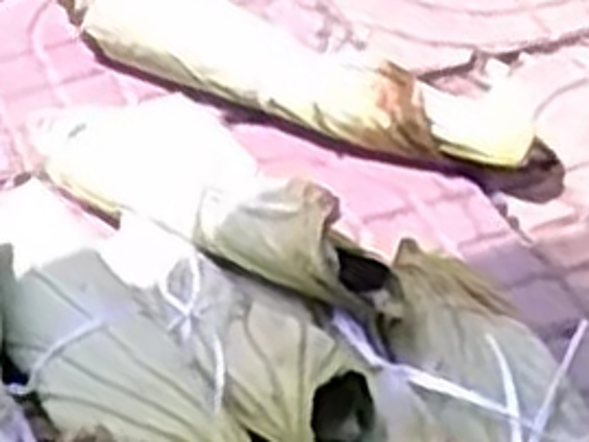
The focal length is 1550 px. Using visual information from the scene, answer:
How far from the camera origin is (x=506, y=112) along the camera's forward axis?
114.6 centimetres

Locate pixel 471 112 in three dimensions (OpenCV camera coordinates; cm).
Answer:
(13.1, -8.0, 114.4)

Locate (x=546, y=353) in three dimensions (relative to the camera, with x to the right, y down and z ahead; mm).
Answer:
(152, 80, 931)

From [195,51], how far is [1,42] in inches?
6.82

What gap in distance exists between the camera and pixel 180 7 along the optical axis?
1.221 metres

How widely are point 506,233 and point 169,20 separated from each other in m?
0.328

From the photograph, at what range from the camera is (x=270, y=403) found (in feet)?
2.748

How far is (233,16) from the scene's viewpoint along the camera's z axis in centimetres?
119.7

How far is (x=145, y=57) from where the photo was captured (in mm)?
1223

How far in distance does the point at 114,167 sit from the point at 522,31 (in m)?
0.388

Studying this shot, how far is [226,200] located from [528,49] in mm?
368

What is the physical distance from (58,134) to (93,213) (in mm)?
85

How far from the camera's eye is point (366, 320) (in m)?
0.929

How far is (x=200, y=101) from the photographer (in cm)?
115.3

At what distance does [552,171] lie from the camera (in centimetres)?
113.3

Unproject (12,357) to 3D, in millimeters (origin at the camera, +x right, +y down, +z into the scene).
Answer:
(-160, 78, 876)

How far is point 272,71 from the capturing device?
1173 millimetres

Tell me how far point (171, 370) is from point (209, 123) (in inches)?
11.46

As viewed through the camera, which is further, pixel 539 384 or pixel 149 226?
pixel 149 226
